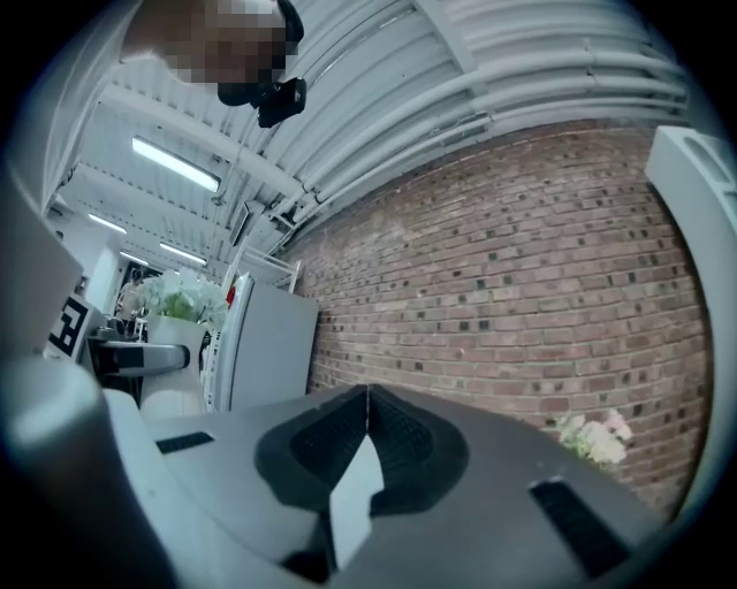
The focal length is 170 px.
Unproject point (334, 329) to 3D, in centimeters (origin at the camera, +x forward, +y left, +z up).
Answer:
(117.3, 24.3, -24.4)

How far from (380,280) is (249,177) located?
2119 millimetres

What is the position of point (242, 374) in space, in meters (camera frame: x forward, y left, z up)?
(0.773, 0.693, -0.437)

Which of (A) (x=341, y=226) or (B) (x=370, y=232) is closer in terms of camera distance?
(B) (x=370, y=232)

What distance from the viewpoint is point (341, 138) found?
1261mm

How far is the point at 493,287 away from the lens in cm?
62.7

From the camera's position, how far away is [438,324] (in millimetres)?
737

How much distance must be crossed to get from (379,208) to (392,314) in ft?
2.828

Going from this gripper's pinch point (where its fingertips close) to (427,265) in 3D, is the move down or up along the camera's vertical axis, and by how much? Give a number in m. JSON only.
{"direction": "up", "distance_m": 0.203}

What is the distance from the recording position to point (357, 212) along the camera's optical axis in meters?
1.471

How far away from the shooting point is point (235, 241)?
2393 millimetres

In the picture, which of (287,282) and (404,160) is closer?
(404,160)

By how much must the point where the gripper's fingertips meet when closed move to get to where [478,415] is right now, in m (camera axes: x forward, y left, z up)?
(-0.039, -0.061, -0.007)

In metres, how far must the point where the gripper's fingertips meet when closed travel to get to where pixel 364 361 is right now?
0.883

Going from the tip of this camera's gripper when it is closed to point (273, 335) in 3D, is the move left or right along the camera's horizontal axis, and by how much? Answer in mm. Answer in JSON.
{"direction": "left", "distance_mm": 571}

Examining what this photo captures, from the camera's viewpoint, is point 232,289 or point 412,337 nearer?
point 412,337

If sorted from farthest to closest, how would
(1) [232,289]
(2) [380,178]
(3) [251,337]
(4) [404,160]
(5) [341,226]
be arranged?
(5) [341,226] > (2) [380,178] > (4) [404,160] > (1) [232,289] > (3) [251,337]

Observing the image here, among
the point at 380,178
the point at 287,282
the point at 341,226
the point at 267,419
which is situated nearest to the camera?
the point at 267,419

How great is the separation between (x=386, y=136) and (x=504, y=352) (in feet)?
4.859

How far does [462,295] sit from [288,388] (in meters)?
1.132

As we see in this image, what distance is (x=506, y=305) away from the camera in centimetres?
57.6

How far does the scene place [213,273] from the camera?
3.976m

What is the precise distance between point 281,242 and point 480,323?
98.36 inches

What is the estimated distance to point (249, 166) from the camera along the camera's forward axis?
1326mm

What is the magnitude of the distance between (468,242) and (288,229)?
2060 millimetres

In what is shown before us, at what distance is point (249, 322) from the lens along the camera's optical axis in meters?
0.849

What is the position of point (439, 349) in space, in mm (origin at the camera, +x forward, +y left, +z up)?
(698, -298, -235)
